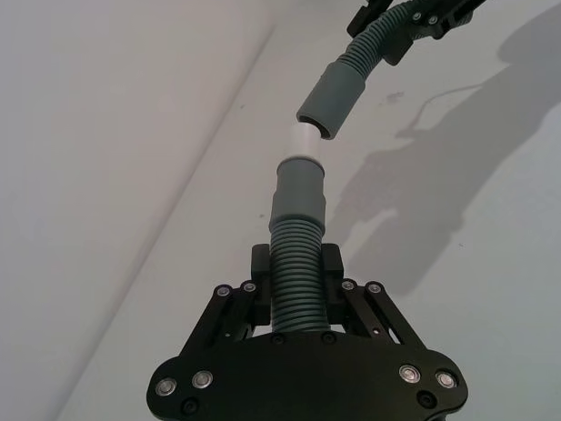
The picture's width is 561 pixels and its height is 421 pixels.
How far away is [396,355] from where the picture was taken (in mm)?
109

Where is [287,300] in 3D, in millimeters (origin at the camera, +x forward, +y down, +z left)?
(150, 38, -3)

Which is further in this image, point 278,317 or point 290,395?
point 278,317

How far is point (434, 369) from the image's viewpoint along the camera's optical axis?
10.5cm

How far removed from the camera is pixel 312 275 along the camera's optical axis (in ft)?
0.51

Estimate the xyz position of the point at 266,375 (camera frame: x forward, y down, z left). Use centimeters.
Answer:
(10.5, 4.9, 0.4)

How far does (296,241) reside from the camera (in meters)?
0.16

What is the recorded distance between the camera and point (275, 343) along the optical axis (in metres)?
0.12

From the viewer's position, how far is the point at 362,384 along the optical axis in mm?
102

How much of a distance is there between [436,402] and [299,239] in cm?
8.5

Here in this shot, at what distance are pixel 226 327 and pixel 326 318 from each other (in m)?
0.04

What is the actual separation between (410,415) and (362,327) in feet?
0.14

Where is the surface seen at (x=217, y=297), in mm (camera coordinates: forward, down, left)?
(144, 35, 25)

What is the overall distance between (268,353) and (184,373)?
2.6 cm

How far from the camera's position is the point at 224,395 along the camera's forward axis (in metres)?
0.10

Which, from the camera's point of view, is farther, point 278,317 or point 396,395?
point 278,317

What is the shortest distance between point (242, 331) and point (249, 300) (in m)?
0.01

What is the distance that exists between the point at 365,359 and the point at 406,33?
0.20 meters

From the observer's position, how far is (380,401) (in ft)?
0.32

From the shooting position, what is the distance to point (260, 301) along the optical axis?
0.482 feet
